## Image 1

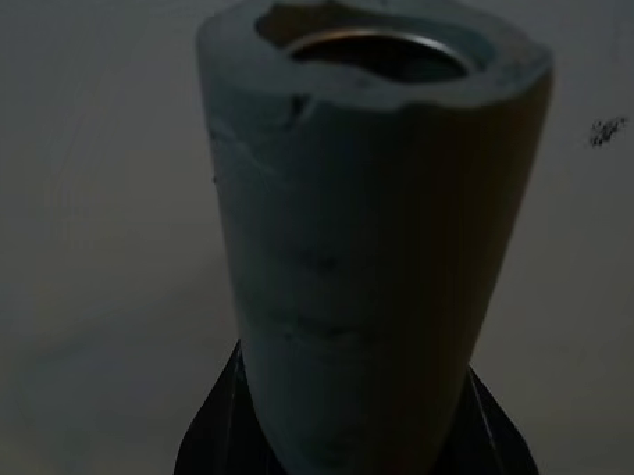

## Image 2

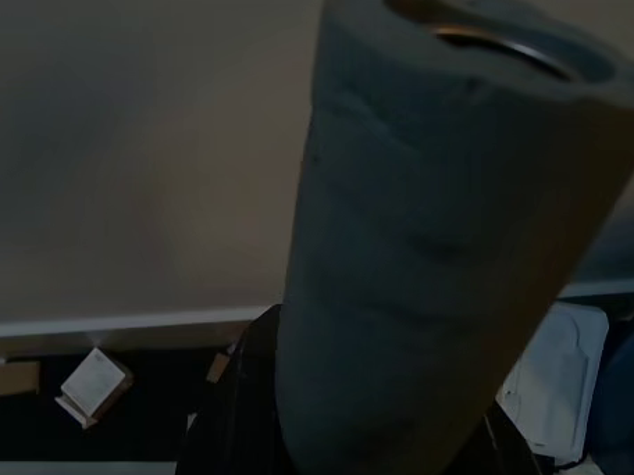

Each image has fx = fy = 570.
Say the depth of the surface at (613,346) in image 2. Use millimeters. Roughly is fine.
587 mm
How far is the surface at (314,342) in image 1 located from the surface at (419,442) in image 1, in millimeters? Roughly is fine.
19 mm
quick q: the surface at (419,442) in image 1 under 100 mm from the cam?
Yes
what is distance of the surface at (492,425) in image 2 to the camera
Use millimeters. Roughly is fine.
71 mm
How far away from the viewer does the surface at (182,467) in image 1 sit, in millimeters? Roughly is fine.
64 mm
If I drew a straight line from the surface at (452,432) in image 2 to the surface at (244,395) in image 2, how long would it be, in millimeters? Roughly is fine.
25 mm
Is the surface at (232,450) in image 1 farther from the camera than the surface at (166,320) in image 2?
No
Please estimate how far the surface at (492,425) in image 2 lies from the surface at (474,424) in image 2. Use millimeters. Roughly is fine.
10 mm
